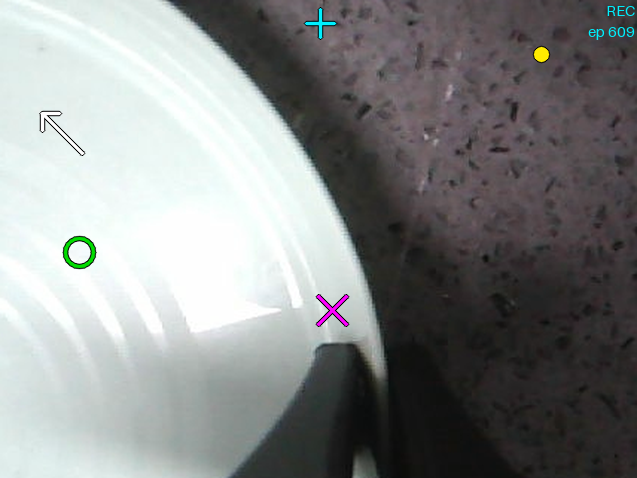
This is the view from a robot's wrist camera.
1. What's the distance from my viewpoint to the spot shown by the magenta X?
0.118 m
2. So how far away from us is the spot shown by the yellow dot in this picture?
0.126 m
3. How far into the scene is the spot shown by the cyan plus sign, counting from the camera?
0.131 m
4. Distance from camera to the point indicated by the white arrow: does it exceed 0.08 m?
yes
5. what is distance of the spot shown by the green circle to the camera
0.136 m
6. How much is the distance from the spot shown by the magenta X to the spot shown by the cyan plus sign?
0.052 m
